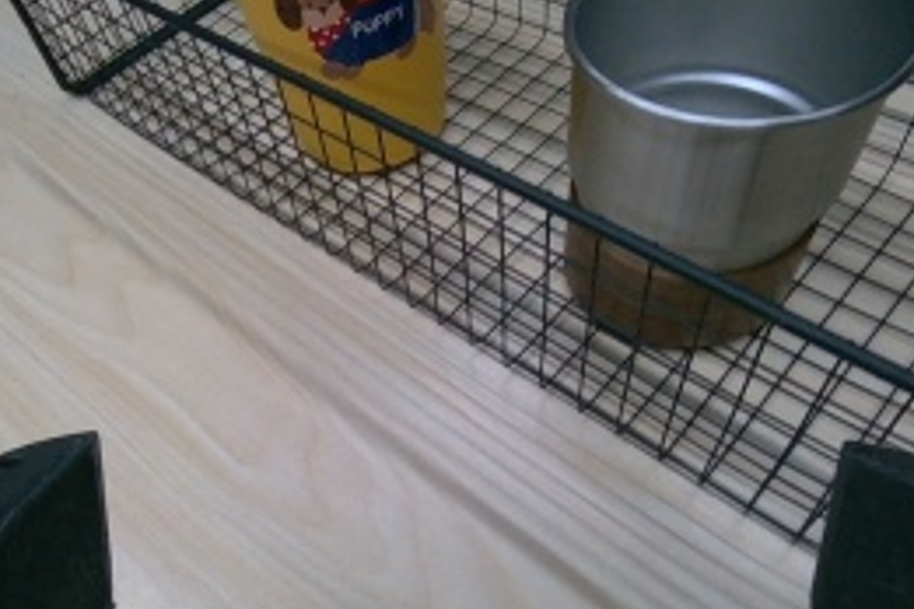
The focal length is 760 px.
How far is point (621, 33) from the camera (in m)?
0.207
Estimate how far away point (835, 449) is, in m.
0.204
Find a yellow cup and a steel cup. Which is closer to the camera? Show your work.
Yellow cup: pixel (344, 64), depth ≈ 24.6 cm
Steel cup: pixel (733, 134), depth ≈ 15.6 cm
Compare the depths: 15.6 < 24.6
Closer to the camera: steel cup
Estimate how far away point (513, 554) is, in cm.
20.2
